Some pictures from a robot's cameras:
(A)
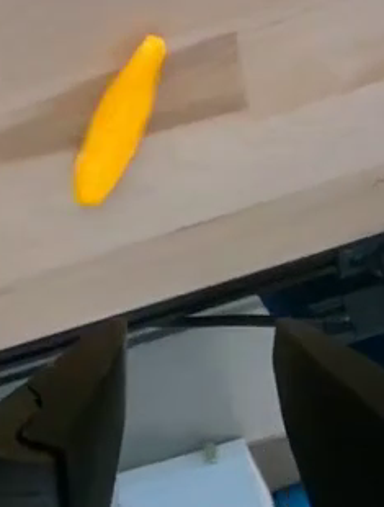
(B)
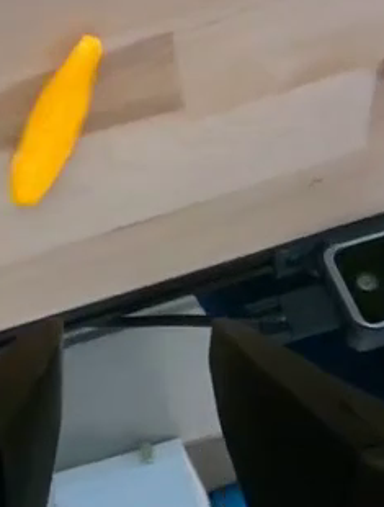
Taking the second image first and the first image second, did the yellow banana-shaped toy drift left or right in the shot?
Right

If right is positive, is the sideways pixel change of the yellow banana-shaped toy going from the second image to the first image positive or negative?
Positive

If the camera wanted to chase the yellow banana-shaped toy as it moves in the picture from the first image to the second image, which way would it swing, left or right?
Left

